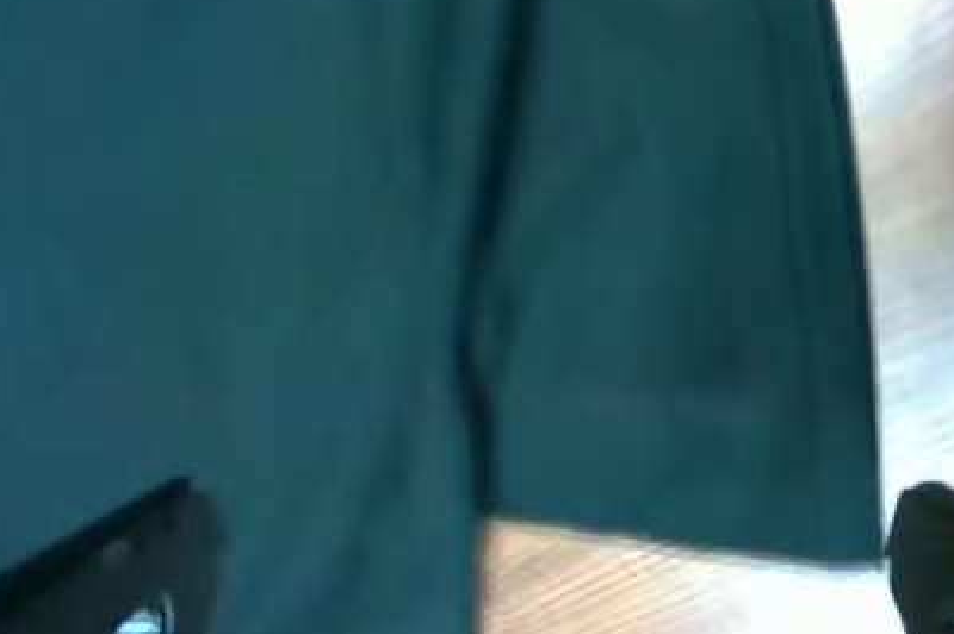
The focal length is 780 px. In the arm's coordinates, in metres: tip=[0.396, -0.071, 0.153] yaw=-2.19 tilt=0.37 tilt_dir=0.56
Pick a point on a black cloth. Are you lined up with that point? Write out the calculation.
Black cloth: at (330, 189)
Going straight down, the gripper lands at: (735, 211)
Offset right in the image ~ -0.152 m
Offset up in the image ~ -0.007 m (measured parallel to the ground, though from here the point appears above the landing spot)
Image right, in the arm's axes = (cos(yaw), sin(yaw)) = (cos(-2.19), sin(-2.19)) = (-0.580, -0.814)
Image up, in the arm's axes = (-sin(yaw), cos(yaw)) = (0.814, -0.580)
Move = offset right * image right + offset up * image up = -0.152 * (-0.580, -0.814) + (-0.007) * (0.814, -0.580) = (0.082, 0.128) m
New position = tip + move = (0.396, -0.071) + (0.082, 0.128) = (0.478, 0.057) m
Distance to move = sqrt(0.082**2 + 0.128**2) = 0.152 m
Lined up (within 0.02 m)? 0.152 >= 0.02, so no
